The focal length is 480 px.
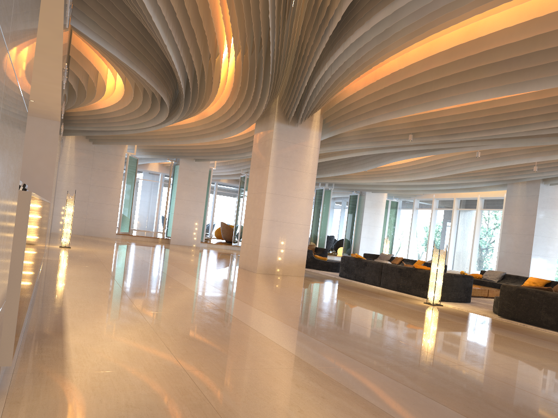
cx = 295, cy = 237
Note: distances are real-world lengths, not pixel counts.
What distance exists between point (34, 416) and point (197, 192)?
1826 cm

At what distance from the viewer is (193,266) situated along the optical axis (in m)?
10.9

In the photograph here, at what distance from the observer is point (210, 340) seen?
4143 mm

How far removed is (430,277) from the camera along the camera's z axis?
9.73 metres

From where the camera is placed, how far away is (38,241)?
15.0ft

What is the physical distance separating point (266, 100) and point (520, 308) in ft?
19.2

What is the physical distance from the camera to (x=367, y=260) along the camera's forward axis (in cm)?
1180

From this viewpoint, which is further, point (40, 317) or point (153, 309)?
point (153, 309)

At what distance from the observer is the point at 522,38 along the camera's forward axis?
20.4 ft

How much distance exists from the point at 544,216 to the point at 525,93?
801 centimetres

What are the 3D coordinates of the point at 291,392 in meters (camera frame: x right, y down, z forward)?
(-0.02, 0.98, 3.06)

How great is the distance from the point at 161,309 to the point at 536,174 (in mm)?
12441

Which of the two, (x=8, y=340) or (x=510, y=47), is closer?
(x=8, y=340)

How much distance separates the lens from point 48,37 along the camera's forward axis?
4.66 metres

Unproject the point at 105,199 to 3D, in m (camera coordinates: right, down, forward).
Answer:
(-7.39, -1.46, 18.83)

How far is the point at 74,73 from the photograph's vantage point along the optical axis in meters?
10.7

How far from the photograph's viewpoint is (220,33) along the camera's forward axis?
8.01m

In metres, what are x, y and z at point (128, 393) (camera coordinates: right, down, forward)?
(-0.93, 0.88, 2.70)

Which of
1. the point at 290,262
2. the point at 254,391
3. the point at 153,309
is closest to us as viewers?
the point at 254,391

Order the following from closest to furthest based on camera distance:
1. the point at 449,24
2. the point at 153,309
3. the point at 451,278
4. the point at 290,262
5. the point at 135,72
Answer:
the point at 153,309 < the point at 449,24 < the point at 135,72 < the point at 451,278 < the point at 290,262

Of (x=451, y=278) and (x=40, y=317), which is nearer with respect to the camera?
(x=40, y=317)

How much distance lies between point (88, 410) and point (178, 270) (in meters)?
7.34

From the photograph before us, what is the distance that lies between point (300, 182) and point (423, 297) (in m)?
3.91
